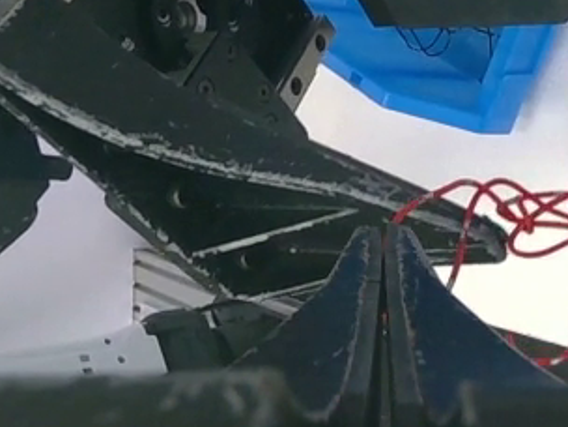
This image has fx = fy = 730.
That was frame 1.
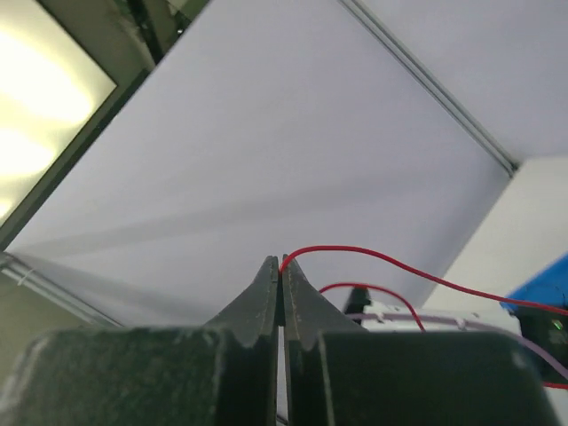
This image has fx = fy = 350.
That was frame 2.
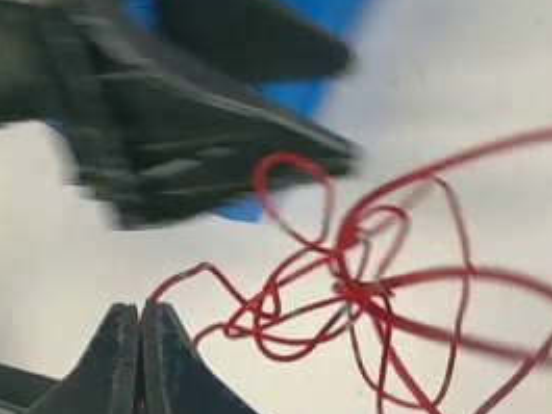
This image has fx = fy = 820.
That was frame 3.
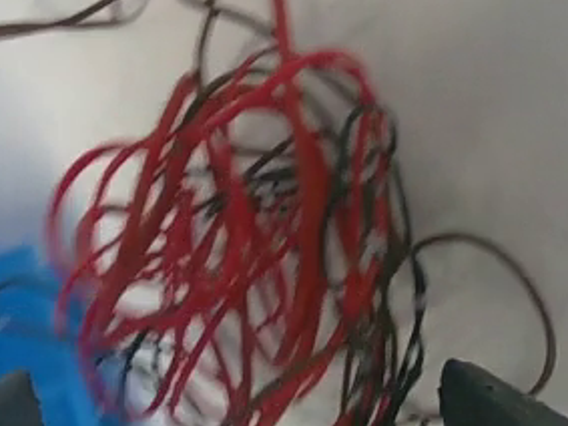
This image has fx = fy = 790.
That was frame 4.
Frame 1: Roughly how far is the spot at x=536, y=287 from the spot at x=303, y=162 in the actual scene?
That's roughly 36.3 cm.
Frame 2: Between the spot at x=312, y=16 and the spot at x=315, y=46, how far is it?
It comes to 7.5 cm.
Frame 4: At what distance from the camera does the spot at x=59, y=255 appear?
I'd say 24.0 cm.
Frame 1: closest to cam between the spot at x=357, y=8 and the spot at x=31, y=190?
I'd say the spot at x=31, y=190.
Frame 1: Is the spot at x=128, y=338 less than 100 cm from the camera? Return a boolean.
True
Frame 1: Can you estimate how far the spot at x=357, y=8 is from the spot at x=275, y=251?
About 43.1 cm.
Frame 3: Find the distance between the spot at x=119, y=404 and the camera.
That's 9.2 cm.
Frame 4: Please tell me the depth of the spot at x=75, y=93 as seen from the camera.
22.6 cm, roughly.
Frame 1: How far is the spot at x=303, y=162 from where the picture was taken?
16.8 cm from the camera.
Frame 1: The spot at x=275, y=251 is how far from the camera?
The depth is 20.5 cm.
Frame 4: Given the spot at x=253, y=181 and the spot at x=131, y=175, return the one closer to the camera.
The spot at x=253, y=181, by the look of it.
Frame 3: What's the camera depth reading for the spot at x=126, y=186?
Looks like 27.6 cm.
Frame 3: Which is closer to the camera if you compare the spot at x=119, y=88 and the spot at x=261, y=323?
Should be the spot at x=119, y=88.
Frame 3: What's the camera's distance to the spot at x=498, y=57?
About 47.9 cm.
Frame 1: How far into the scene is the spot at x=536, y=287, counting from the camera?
Looks like 48.4 cm.
